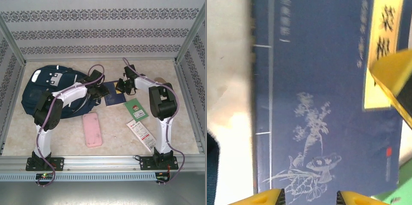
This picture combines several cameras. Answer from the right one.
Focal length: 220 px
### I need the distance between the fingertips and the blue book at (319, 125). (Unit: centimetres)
roughly 6.6 centimetres

